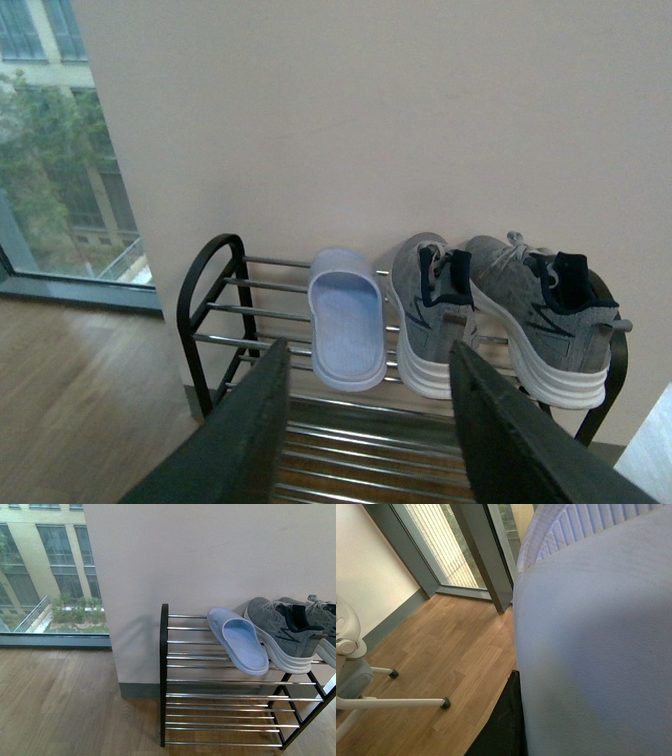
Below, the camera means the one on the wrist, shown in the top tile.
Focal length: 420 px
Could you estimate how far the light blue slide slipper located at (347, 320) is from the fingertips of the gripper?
That's about 398 mm.
